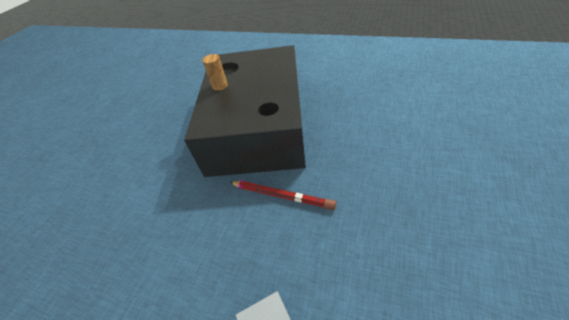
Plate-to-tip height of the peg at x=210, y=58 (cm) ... 3.2 cm
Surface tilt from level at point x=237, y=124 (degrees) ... 0°
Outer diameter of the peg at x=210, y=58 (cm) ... 1.7 cm
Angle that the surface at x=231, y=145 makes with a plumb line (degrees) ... 0°
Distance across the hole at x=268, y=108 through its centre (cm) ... 2.1 cm
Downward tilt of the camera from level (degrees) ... 48°
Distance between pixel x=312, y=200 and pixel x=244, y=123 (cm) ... 9.5 cm
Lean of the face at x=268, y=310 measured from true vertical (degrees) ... 90°
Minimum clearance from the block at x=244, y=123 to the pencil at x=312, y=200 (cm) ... 1.3 cm
